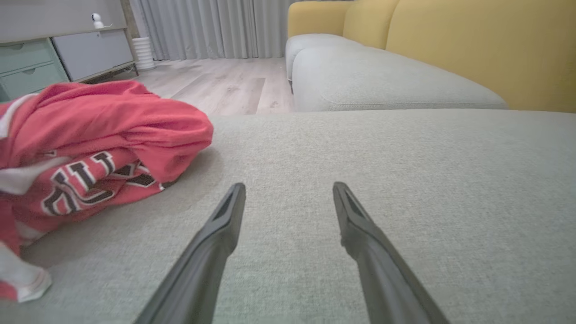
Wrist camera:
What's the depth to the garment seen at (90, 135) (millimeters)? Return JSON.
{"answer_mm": 171}
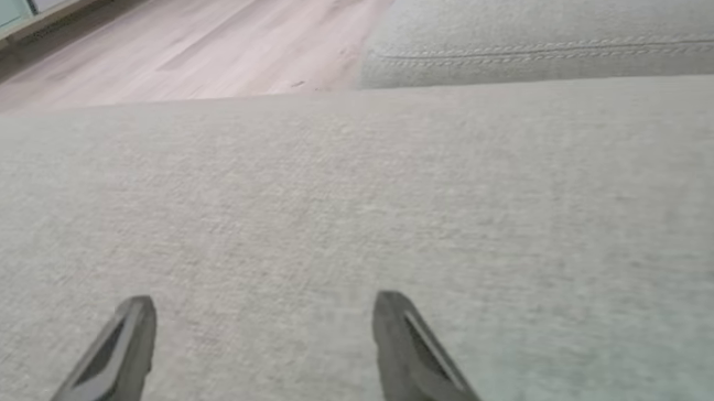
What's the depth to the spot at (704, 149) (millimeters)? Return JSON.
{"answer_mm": 178}
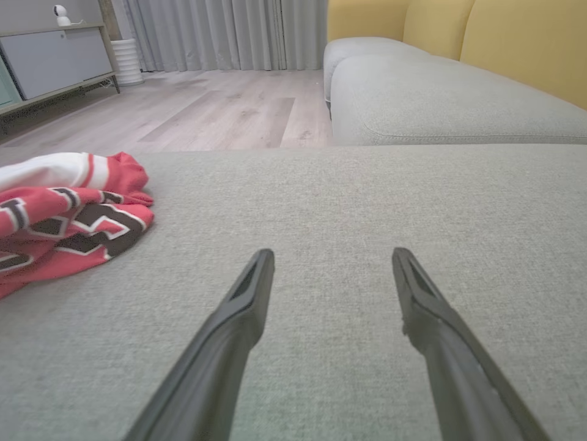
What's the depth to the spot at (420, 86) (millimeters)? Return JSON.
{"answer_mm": 714}
